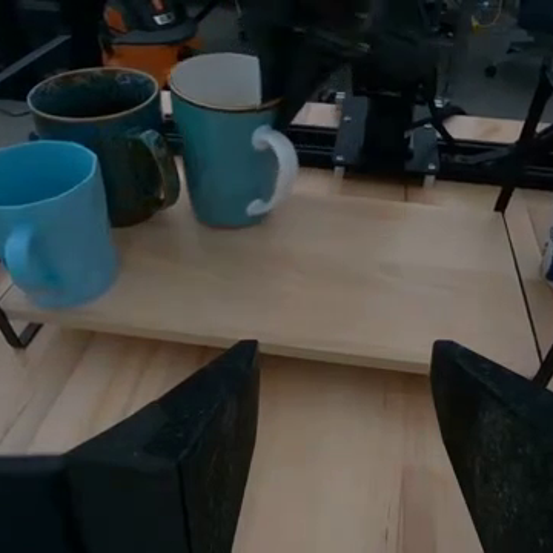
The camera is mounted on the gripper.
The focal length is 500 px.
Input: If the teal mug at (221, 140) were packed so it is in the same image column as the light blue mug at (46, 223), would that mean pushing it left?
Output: yes
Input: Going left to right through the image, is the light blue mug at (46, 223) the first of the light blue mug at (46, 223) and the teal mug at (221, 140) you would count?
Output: yes
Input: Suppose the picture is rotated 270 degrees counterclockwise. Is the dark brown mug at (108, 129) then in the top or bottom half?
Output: top
